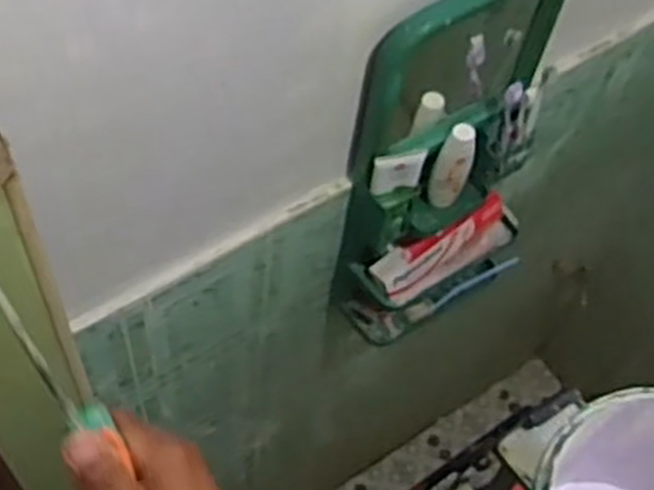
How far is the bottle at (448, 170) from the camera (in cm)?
108.9
